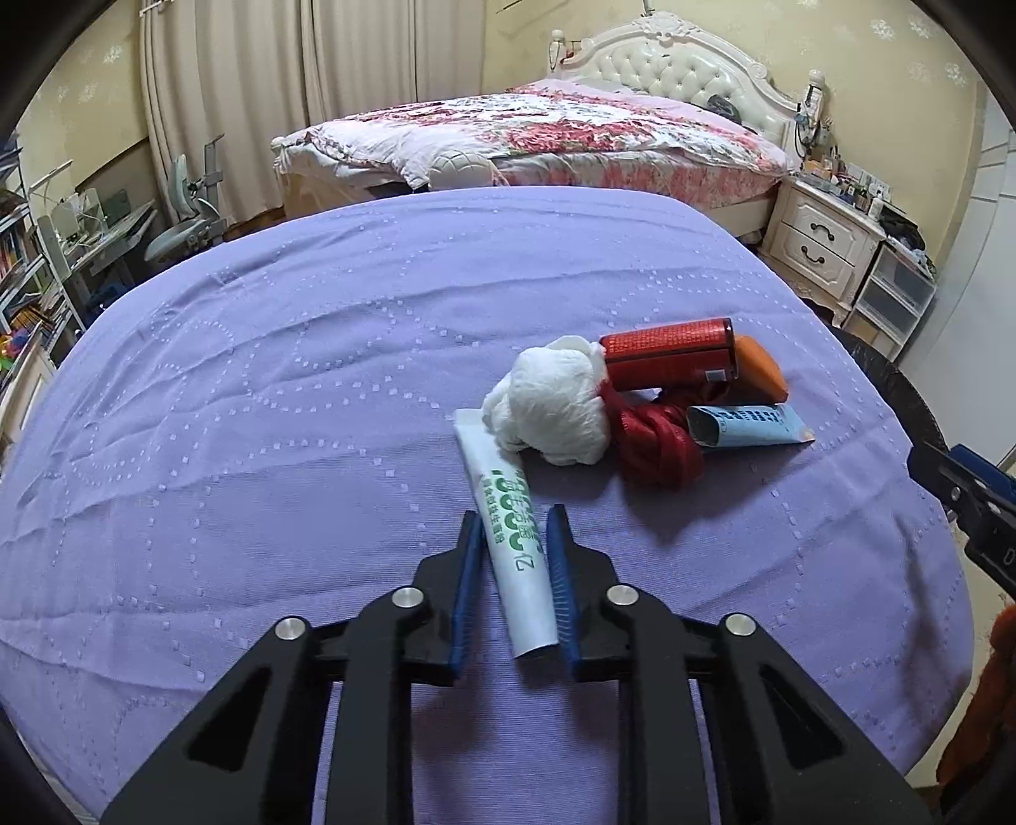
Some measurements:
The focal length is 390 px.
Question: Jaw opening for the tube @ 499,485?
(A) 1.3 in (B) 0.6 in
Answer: B

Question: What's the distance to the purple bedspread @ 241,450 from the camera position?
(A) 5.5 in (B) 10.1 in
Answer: A

